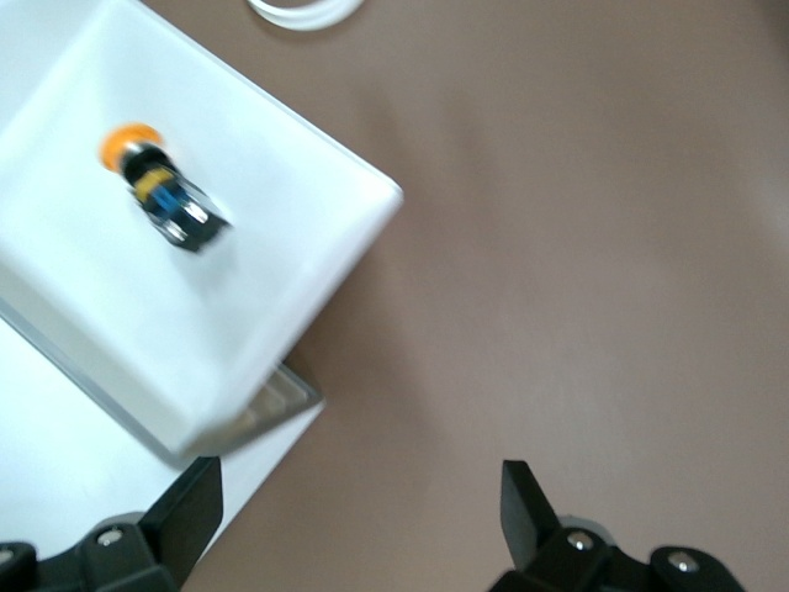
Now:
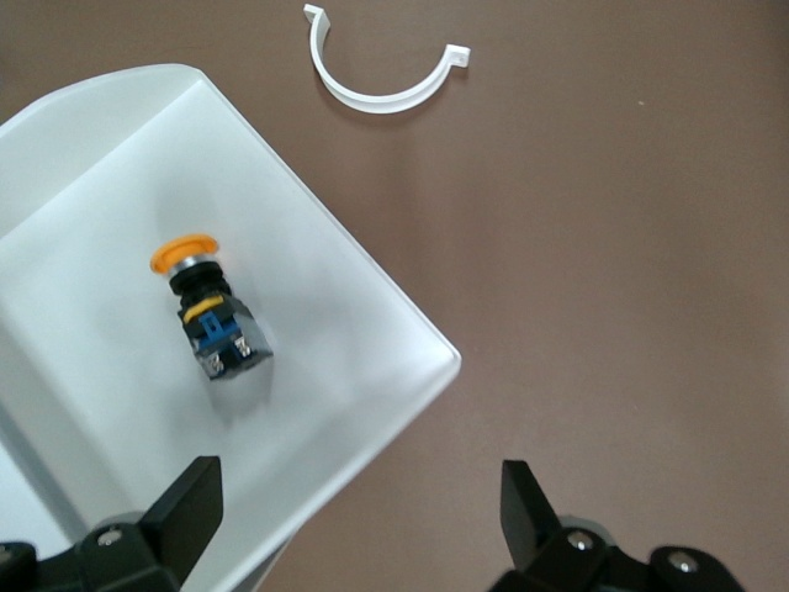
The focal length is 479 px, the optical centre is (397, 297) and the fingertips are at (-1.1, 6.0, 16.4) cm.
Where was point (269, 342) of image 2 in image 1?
[225, 215]
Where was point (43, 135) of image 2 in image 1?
out of view
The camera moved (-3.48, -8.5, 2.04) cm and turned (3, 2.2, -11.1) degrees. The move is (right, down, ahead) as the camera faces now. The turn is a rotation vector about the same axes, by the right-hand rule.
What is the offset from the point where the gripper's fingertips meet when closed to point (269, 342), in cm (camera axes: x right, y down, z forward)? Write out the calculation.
Same point in image 1: (225, 215)
Lens distortion: small
Without the rotation = (225, 215) rotated by (-3, -2.2, 11.1) degrees = (223, 206)
Parallax in y = 206 - 342 = -136 px
Pixels from centre = 206 - 297 = -91 px
Depth = (focal length * move down - pixels from centre * move ahead) / parallax = (479 * (-8.5) - (-91) * 2.04) / (-136) = (-4071.5 - (-185.64)) / (-136) = -3885.86 / (-136) = 28.6 cm
Right of the camera = (x - centre x) * depth / focal length = (269 - 397) * 28.6 / 479 = -7.6 cm
Down from the camera = (y - centre y) * depth / focal length = (342 - 297) * 28.6 / 479 = 2.7 cm
From the fingertips = (right, down, depth) - fingertips = (-7.6, 2.7, 28.6) - (-1.1, 6.0, 16.4) = (-6.5, -3.3, 12.2) cm
Is that point where the fingertips would close? no
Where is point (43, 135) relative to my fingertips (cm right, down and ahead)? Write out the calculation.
Same point in image 1: out of view, so can't triangulate
Depth ≈ 26.7 cm
Right of the camera ≈ -20.0 cm
Down from the camera ≈ -9.2 cm
From the fingertips = (right, down, depth) - fingertips = (-20.0, -9.2, 26.7) - (-1.1, 6.0, 16.4) = (-18.9, -15.2, 10.3) cm
Is that point where the fingertips would close? no
